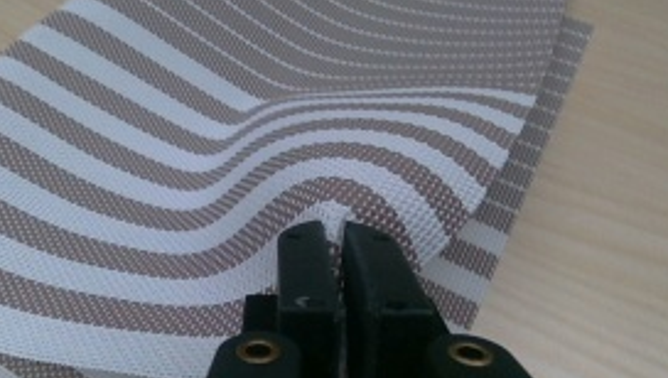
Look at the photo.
Give me the range from the camera to the surface at column 8, row 175.
=> 17.0 centimetres
Work out how far the surface at column 531, row 352 is from the camera's viewpoint.
=> 18.9 centimetres
Let me check the distance from the surface at column 615, row 153 to the surface at column 531, row 352.
=> 10.9 centimetres
how far away is the surface at column 546, row 116 from the camera in this shot
=> 26.0 centimetres
What distance separates the surface at column 634, row 175 from the camera?
=> 24.3 centimetres
